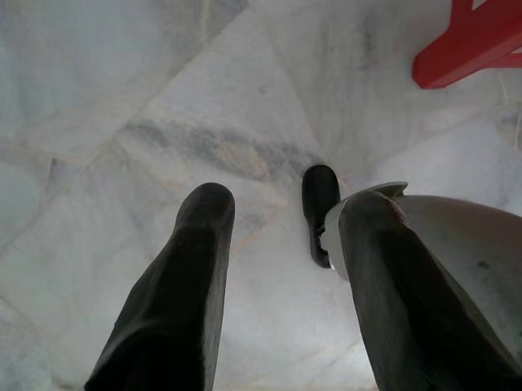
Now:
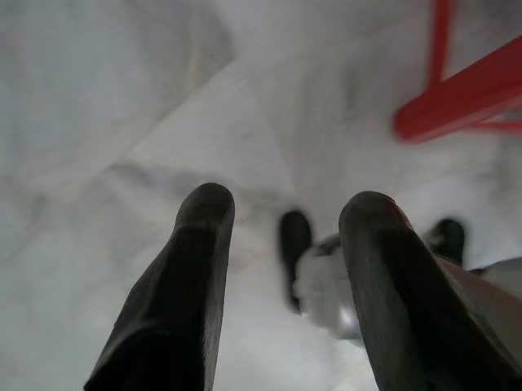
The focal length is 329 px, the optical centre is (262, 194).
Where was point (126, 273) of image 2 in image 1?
[145, 236]
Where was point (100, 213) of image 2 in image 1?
[116, 176]
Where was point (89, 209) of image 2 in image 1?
[104, 172]
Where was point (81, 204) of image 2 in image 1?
[95, 167]
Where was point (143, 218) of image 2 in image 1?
[161, 179]
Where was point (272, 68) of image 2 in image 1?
[286, 15]
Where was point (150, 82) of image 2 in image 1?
[160, 36]
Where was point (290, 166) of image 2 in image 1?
[310, 117]
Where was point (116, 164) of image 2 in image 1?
[129, 124]
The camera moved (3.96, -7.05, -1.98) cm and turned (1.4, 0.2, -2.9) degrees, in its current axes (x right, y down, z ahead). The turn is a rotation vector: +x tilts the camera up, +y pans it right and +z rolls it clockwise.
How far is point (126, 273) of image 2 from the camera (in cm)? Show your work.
In image 1: (145, 236)
Lens distortion: small
Without the rotation = (145, 236) rotated by (-1.4, -0.2, 2.9) degrees = (141, 238)
Disparity in y = 238 - 273 = -35 px
Pixels from centre = 238 - 194 = 44 px
Depth = (focal length · move down - pixels from centre · move ahead) / disparity = (329 · (-7.05) - 44 · (-1.98)) / (-35) = (-2319.45 - (-87.12)) / (-35) = -2232.33 / (-35) = 63.8 cm
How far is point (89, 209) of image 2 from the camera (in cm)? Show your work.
In image 1: (104, 172)
Lens distortion: small
Without the rotation = (104, 172) rotated by (-1.4, -0.2, 2.9) degrees = (104, 172)
Disparity in y = 172 - 209 = -37 px
Pixels from centre = 172 - 194 = -22 px
Depth = (focal length · move down - pixels from centre · move ahead) / disparity = (329 · (-7.05) - (-22) · (-1.98)) / (-37) = (-2319.45 - 43.56) / (-37) = -2363.01 / (-37) = 63.9 cm
